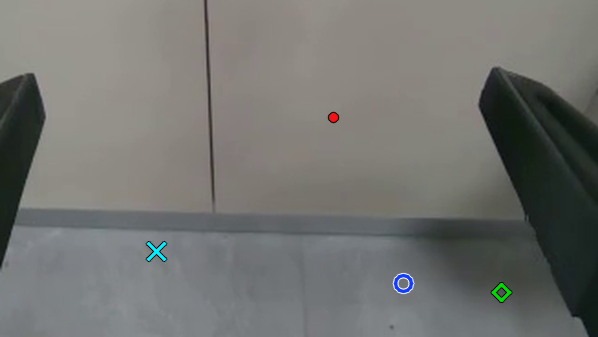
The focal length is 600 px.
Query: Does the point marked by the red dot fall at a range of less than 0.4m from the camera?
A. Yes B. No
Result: B.
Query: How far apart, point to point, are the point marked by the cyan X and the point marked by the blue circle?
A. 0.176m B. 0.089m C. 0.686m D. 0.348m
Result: D.
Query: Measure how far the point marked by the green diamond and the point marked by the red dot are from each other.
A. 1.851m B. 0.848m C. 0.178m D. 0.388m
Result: D.
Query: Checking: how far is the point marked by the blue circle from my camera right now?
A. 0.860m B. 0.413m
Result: A.
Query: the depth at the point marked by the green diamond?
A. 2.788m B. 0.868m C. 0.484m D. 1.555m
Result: B.
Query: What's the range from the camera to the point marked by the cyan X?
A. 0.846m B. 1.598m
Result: A.
